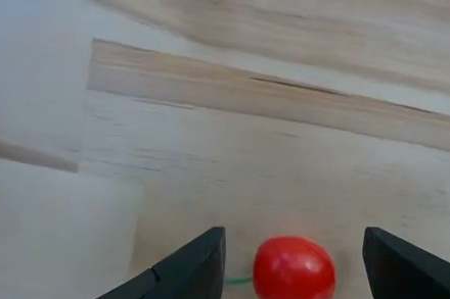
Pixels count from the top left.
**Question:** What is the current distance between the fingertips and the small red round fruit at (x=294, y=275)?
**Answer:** About 1.2 centimetres

